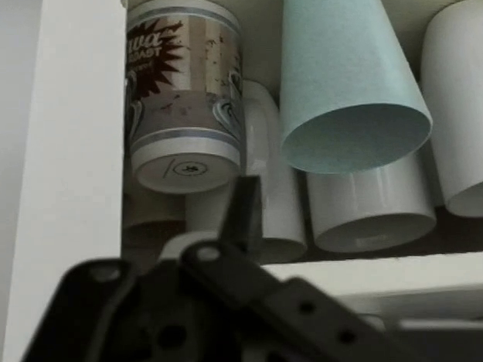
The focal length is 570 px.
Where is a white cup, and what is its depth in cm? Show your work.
Location: (373, 215)
Edges: (311, 217), (429, 194)
Size in the image = √((429 - 311)² + (217 - 194)²) = 120 px
True size ≈ 8.6 cm
Depth = focal length · true size / size in the image = 570 · 8.6 / 120 = 40.9 cm
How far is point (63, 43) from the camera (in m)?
0.266
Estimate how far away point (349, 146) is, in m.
0.341
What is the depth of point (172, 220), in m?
0.455
